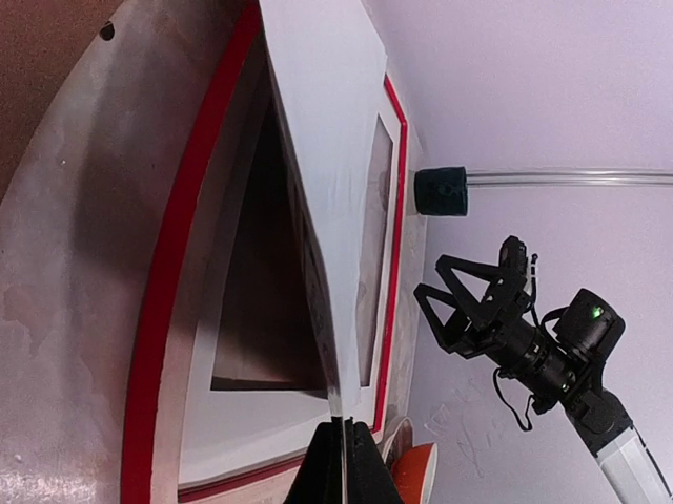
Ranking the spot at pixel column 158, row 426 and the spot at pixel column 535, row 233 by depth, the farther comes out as the spot at pixel column 535, row 233.
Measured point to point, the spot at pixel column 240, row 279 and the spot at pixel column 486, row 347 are 10.8 inches apart.
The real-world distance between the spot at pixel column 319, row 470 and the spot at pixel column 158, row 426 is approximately 3.4 inches.
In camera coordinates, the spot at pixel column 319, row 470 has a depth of 2.7 inches.
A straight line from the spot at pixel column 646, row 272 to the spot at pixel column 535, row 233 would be 10.5 inches long.
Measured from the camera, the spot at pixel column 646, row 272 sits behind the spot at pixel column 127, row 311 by 17.7 inches.
